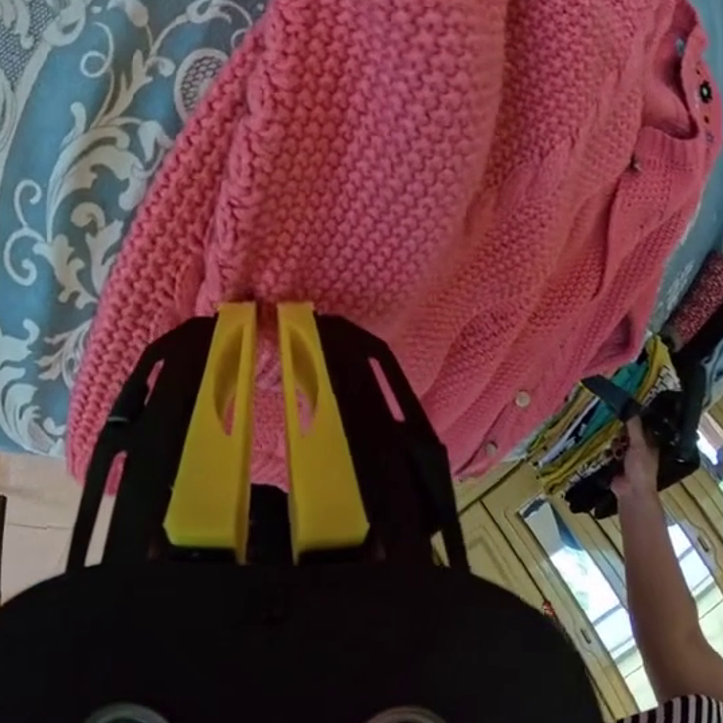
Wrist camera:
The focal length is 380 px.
- measured depth of the spot at (0, 390): 13 cm
- the spot at (155, 622) depth: 4 cm
- the spot at (536, 445) range from camera: 75 cm
- further back: the spot at (165, 43) or the spot at (352, 539): the spot at (165, 43)
- measured distance the spot at (155, 622) to the spot at (352, 539): 4 cm
- the spot at (51, 74) camera range: 7 cm
